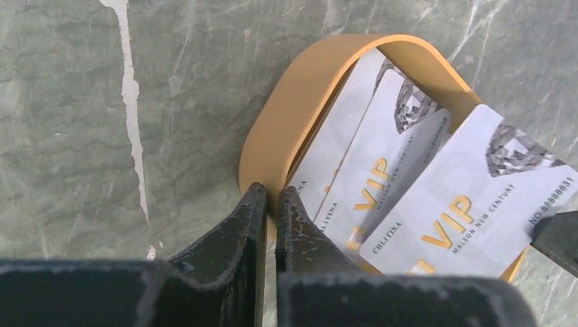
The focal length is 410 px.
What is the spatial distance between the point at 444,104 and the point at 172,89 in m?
0.12

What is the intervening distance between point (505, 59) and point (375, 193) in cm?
15.6

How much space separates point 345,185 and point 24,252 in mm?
124

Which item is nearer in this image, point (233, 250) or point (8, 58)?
point (233, 250)

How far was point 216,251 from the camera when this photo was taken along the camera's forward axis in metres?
0.09

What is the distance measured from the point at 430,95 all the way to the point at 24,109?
0.542 ft

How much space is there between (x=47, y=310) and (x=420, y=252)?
0.17m

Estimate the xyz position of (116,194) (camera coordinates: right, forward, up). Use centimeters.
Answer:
(-6.5, 15.6, -1.2)

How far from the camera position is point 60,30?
0.13 metres

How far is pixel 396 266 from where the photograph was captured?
178 millimetres

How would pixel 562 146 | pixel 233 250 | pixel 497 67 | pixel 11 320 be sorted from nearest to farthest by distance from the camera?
pixel 11 320 → pixel 233 250 → pixel 497 67 → pixel 562 146

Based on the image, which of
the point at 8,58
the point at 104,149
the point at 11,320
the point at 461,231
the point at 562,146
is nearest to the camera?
the point at 11,320

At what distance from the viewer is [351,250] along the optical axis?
0.19 metres

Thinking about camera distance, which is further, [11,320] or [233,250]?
[233,250]

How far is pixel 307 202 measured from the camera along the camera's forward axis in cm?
17.2

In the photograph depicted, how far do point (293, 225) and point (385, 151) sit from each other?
3.73 inches

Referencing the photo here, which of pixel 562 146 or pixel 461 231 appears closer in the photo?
pixel 461 231

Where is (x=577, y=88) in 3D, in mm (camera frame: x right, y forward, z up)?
(240, 331, 62)

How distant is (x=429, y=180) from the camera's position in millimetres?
174

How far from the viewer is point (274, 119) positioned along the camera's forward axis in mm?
159

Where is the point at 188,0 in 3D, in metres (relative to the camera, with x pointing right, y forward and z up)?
(-0.038, 0.151, 0.061)

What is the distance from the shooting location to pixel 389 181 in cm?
19.0

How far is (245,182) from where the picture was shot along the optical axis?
165 millimetres
